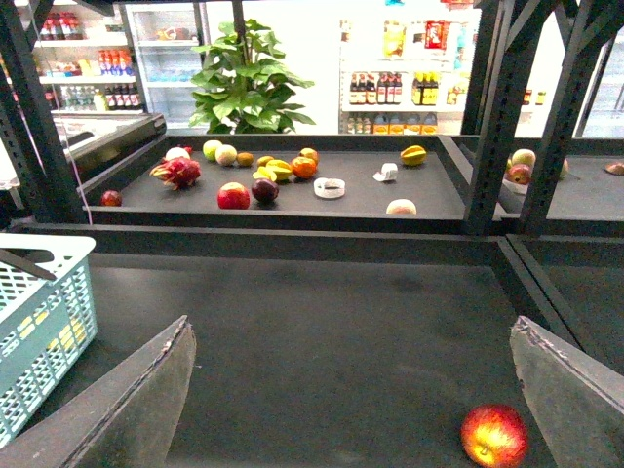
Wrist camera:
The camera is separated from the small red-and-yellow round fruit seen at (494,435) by 47.0 cm.
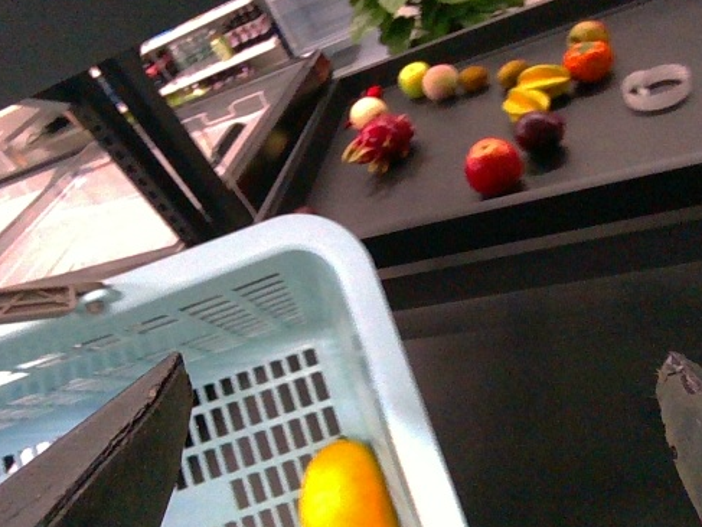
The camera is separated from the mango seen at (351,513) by 37.2 cm.
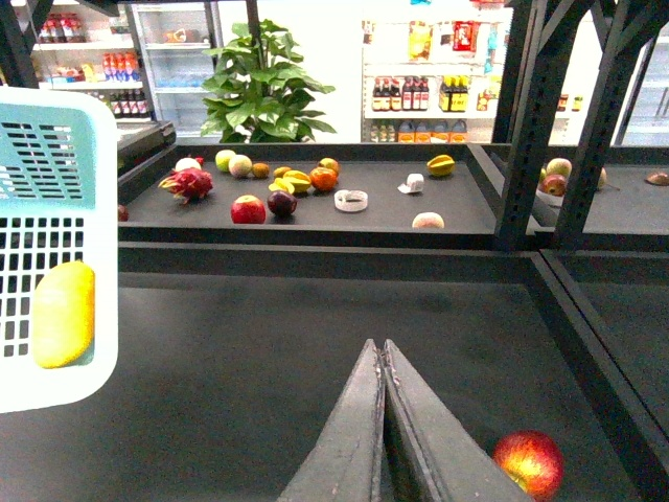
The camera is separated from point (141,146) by 141.5 cm.
